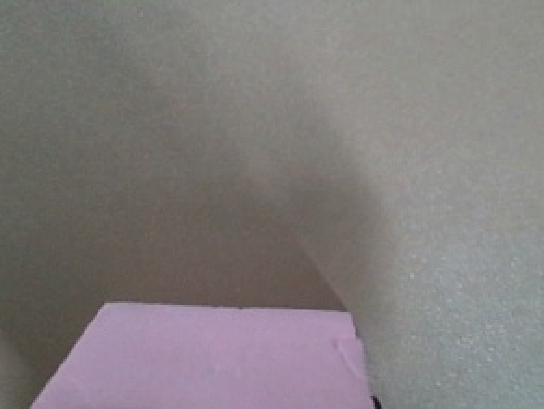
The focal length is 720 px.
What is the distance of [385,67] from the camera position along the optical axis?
16.6 centimetres

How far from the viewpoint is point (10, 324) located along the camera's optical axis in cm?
17.8

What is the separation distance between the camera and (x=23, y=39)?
16.5 cm

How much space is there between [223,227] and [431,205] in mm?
50

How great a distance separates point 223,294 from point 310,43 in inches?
2.50

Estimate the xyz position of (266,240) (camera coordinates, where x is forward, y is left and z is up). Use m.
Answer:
(0.174, 0.001, -0.009)

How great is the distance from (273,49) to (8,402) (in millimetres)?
110

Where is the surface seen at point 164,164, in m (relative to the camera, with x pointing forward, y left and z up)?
(0.171, 0.026, 0.010)

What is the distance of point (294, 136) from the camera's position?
169 millimetres

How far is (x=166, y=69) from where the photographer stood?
166 mm

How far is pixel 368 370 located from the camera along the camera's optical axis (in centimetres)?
18.0

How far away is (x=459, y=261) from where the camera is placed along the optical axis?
0.17 metres

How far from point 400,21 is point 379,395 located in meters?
0.09

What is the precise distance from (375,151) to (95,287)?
0.07 m

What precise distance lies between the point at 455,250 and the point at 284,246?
1.62 inches

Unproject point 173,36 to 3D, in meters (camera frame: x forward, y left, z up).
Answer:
(0.165, 0.023, 0.039)

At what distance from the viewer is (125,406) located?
11.9 cm

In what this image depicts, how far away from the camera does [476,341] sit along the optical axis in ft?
0.59
